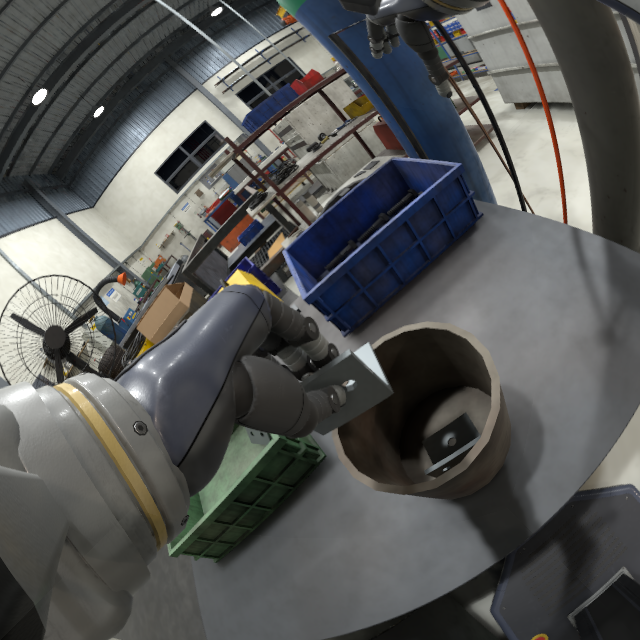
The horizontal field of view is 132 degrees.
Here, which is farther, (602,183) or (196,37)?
(196,37)

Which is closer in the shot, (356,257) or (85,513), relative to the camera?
(85,513)

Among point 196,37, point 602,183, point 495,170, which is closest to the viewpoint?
point 602,183

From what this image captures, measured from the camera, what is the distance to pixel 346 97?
2.565 meters

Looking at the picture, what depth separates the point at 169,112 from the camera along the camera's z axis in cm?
721.7

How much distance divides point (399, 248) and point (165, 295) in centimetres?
206.0

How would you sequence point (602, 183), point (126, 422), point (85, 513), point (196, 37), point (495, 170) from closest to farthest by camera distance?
point (85, 513) → point (126, 422) → point (602, 183) → point (495, 170) → point (196, 37)

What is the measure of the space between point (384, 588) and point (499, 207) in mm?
693

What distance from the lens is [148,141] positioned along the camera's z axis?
7.488m

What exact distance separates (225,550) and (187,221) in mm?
11250

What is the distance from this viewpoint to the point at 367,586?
0.239 m

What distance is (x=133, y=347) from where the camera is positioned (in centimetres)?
198.5

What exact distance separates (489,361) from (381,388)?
0.304 ft

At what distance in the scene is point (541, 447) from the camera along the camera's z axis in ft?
0.735

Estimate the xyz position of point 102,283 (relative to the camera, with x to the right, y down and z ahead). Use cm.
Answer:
(-467.3, -78.4, 466.7)

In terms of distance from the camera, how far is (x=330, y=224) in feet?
2.302

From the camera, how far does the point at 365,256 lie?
1.588 ft

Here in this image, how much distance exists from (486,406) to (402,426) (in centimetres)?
12.1

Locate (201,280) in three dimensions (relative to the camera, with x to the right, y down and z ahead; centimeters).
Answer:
(-116.9, -39.0, 255.6)

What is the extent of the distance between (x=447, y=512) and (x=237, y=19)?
13.718 metres

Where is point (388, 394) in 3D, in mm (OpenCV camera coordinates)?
(52, 57, 203)

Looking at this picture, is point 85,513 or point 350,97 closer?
point 85,513

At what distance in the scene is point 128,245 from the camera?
8.501 m
